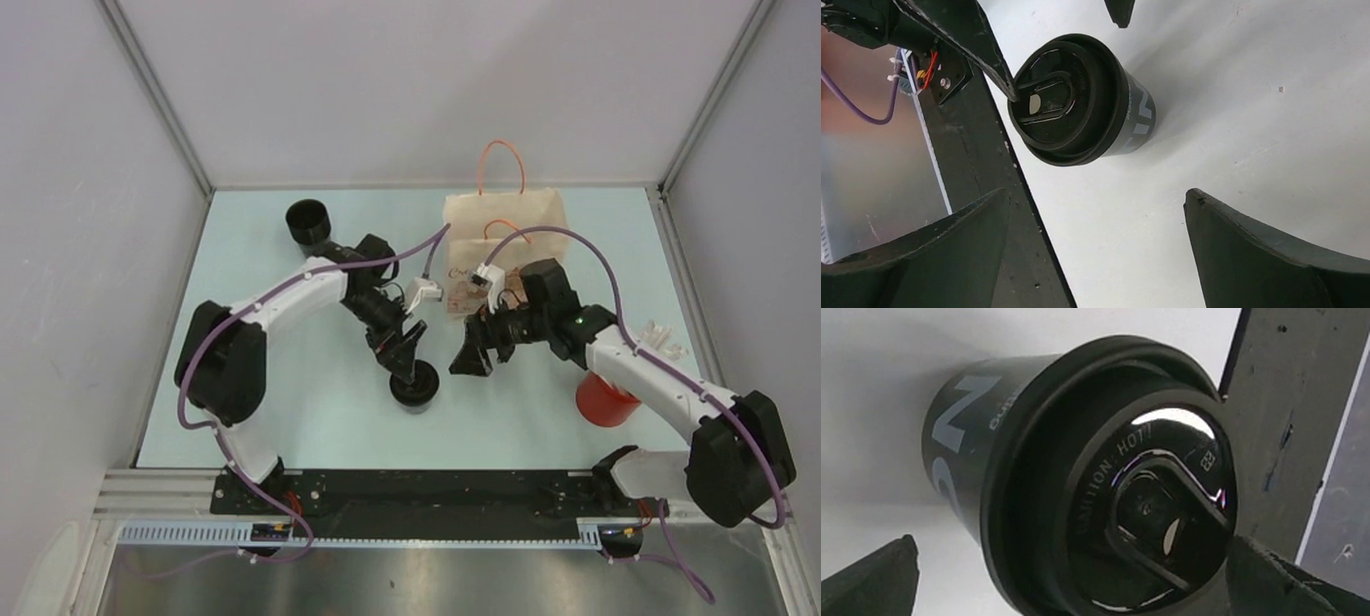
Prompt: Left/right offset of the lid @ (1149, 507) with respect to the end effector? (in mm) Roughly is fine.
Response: right 23 mm

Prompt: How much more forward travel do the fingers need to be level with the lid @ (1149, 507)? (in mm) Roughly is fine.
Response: 15 mm

